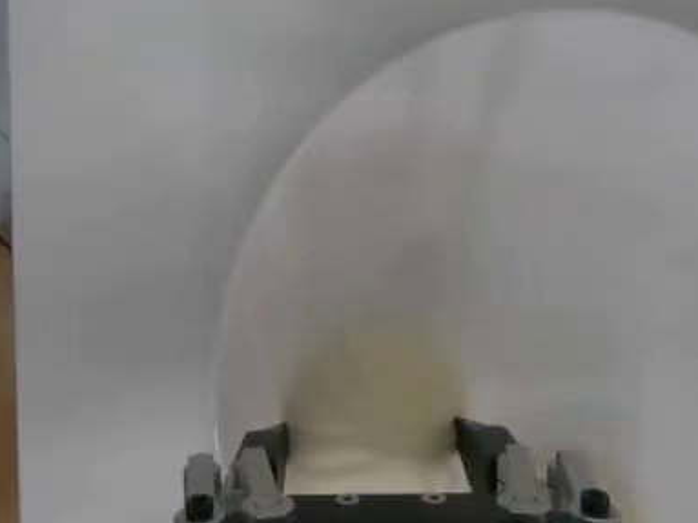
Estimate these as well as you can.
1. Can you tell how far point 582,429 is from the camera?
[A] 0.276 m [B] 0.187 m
A
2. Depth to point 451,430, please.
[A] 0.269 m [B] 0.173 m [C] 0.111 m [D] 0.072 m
A
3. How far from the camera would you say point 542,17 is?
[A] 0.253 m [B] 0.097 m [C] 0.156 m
A
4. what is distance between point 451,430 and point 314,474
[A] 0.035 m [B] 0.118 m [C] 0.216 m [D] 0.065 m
D
